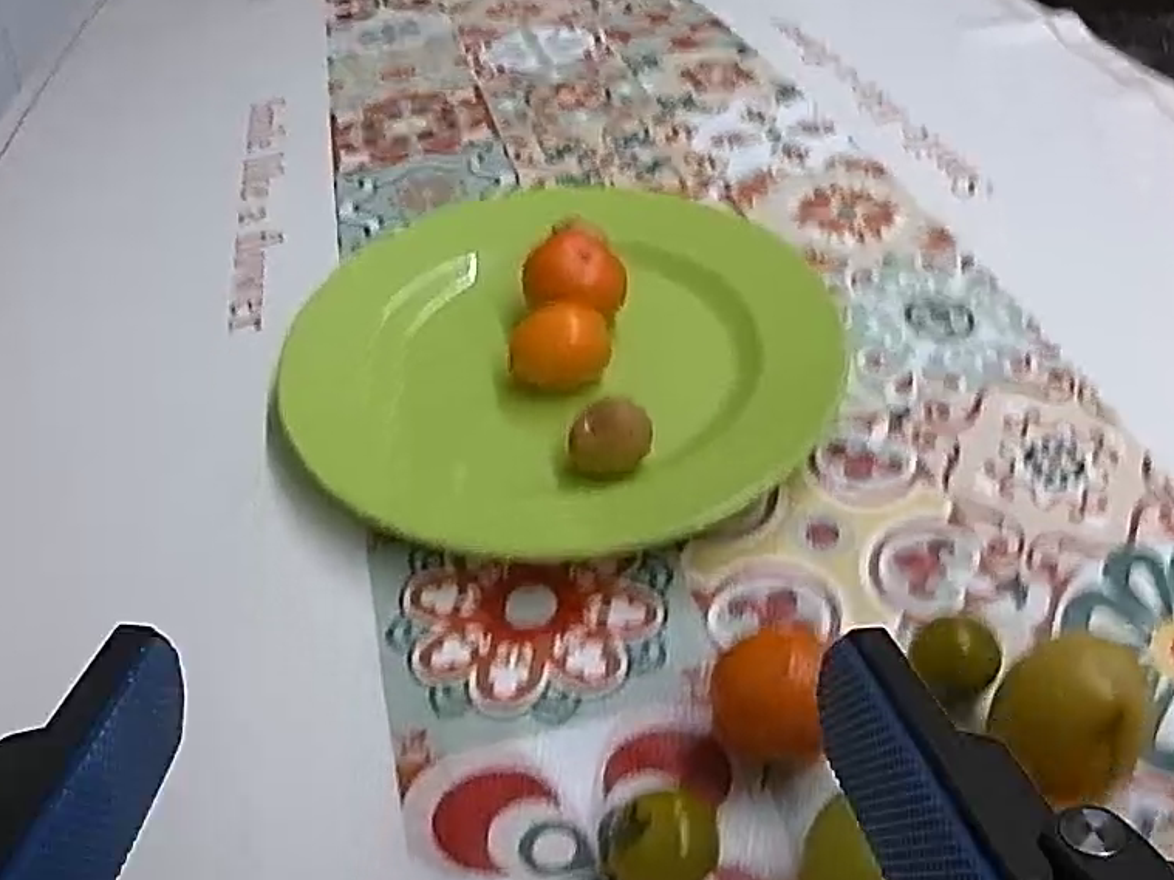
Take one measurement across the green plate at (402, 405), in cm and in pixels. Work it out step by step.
Actual size: about 21.2 cm
Edges: (279, 374), (843, 374)
Size in the image = 843 - 279 = 564 px
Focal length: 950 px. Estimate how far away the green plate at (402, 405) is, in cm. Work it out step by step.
Depth = focal length * actual size / size in the image = 950 * 21.2 / 564 = 35.7 cm
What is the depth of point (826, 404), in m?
0.32
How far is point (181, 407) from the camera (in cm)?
38.7
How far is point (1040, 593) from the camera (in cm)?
26.6
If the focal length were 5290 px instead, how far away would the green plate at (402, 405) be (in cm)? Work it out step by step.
Depth = focal length * actual size / size in the image = 5290 * 21.2 / 564 = 198.8 cm
